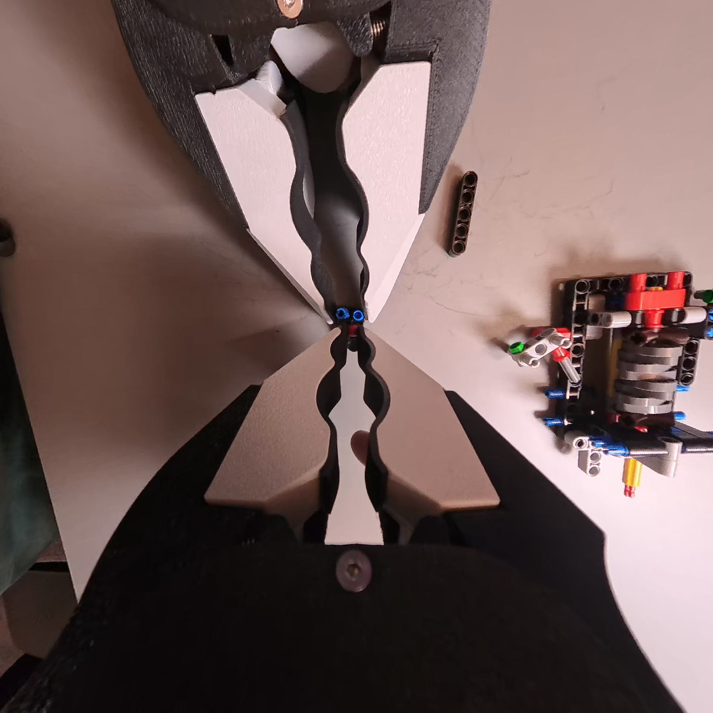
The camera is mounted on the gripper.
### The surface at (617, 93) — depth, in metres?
0.147 metres

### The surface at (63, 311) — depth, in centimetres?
17.5 centimetres

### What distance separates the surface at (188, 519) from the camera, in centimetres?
6.0 centimetres

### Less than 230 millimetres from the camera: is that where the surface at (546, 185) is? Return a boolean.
true

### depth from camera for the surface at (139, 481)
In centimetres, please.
19.0 centimetres

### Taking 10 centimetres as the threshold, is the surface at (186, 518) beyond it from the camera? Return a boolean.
false

